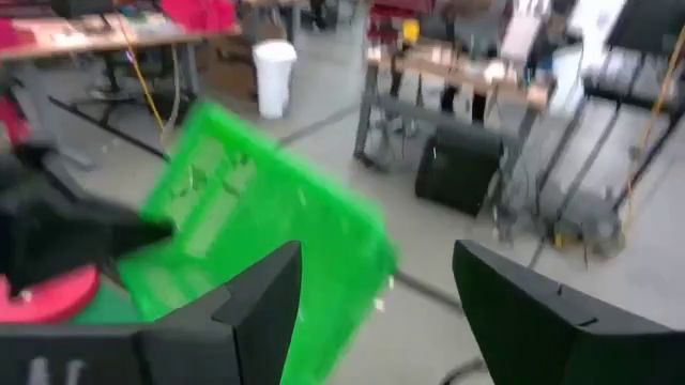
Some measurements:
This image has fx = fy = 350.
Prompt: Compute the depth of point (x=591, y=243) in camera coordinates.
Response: 2296 millimetres

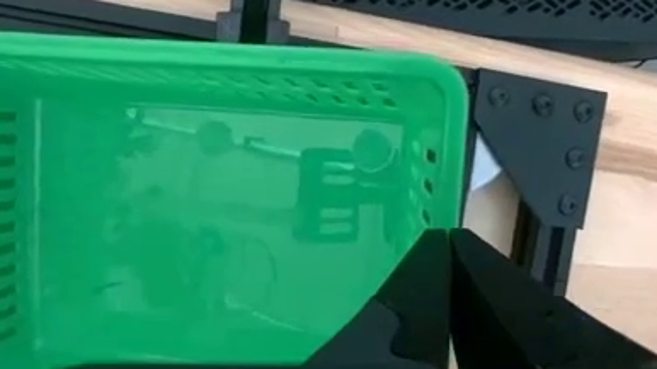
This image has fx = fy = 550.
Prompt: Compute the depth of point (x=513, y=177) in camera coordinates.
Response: 227 millimetres

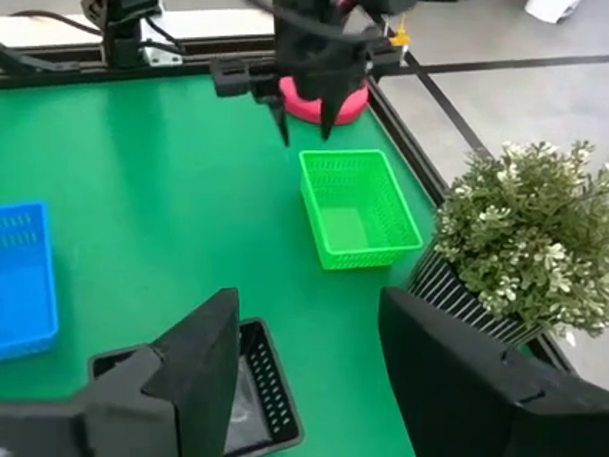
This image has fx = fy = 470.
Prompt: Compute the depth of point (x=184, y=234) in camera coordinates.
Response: 532 millimetres

